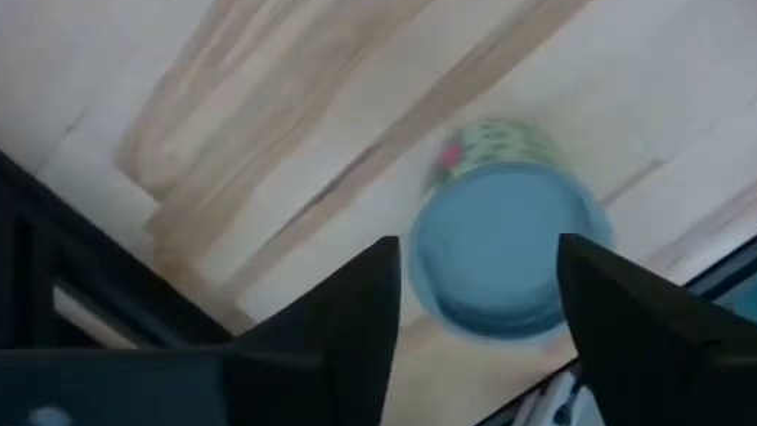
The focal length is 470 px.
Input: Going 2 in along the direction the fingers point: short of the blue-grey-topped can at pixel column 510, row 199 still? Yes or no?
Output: No.
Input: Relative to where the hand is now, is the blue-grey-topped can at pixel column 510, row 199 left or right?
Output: right
